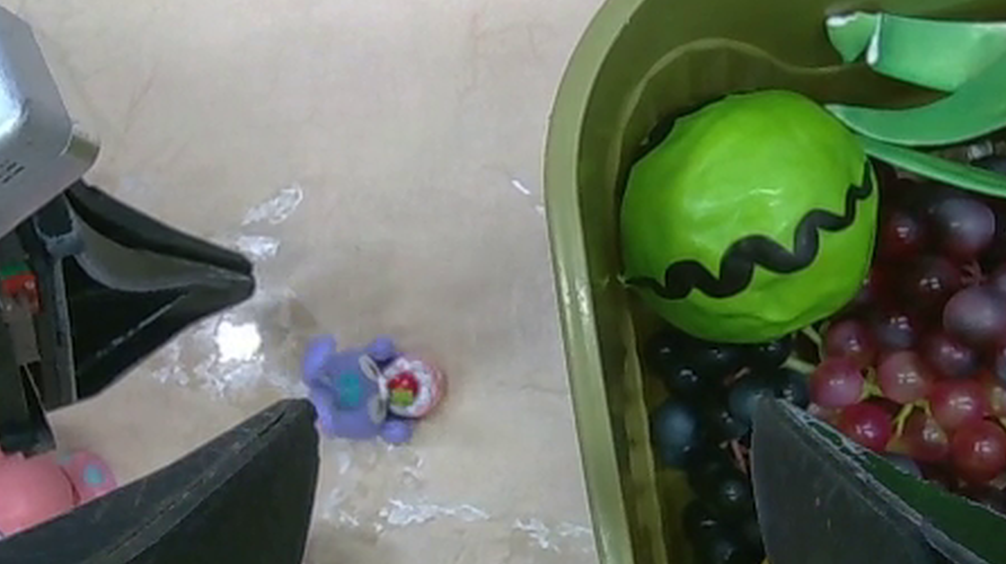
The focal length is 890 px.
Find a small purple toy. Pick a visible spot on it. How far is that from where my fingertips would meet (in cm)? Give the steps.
Where the fingertips would meet: at (530, 418), depth ≈ 14.9 cm
Small purple toy: at (373, 393), depth ≈ 35.7 cm
Forward = object depth − fingertip depth = 35.7 − 14.9 = 20.8 cm
Right of the fingertips ≈ -6.5 cm
Down from the fingertips ≈ 1.5 cm
Straight-line distance = √(forward² + right² + down²) = √(20.8² + (-6.5)² + 1.5²) = 21.8 cm
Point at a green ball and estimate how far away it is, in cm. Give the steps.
Position in the image: (749, 213)
Edges: (621, 216), (876, 216)
Size in the image = 876 − 621 = 255 px
True size ≈ 7.6 cm
Distance = focal length × true size / size in the image = 890 × 7.6 / 255 = 26.5 cm
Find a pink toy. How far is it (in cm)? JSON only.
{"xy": [12, 495], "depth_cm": 37.1}
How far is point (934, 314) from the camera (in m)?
0.291
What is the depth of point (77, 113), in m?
0.443
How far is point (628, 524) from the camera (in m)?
0.219
